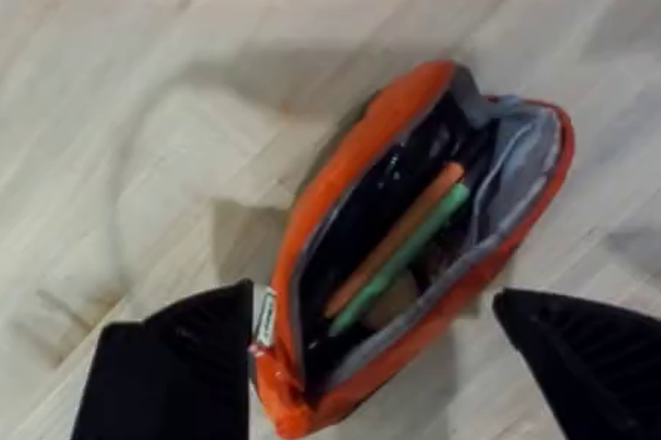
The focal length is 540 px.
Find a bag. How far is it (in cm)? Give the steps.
Pixel: (491, 142)
Opposite edges: (266, 408), (502, 97)
Size in the image = sqrt((502 - 266)^2 + (408 - 97)^2) = 390 px
Actual size: about 22.0 cm
Distance from the camera = focal length * actual size / size in the image = 540 * 22.0 / 390 = 30.5 cm
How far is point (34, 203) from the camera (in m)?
0.36
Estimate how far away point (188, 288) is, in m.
0.36
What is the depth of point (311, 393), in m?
0.27
